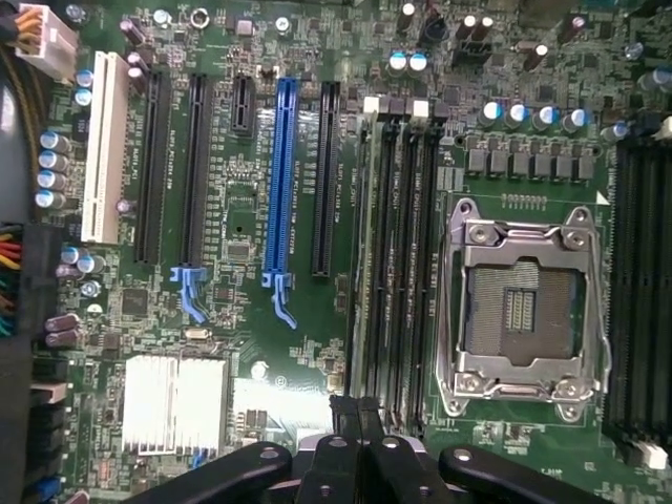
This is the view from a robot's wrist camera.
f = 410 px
Judge whether the surface at (x=274, y=308) lies more than 41 cm away from the camera. True or false?
false
What's the 3D distance the heat sink near (x=173, y=404) to the surface at (x=92, y=146)?
12.1 cm
Compute the norm of the vector from the surface at (x=453, y=129) to the ram near (x=361, y=263).
7.8 cm
For this image, determine the depth of the ram near (x=361, y=263).
19.5 cm
Tell me how far it is between the surface at (x=291, y=89) and the surface at (x=336, y=209).
5.9 cm
how far away is the surface at (x=329, y=133) from the surface at (x=274, y=308)
8.6 cm
How far off is the heat sink near (x=173, y=404) from whoever took this picture?
18.6 cm
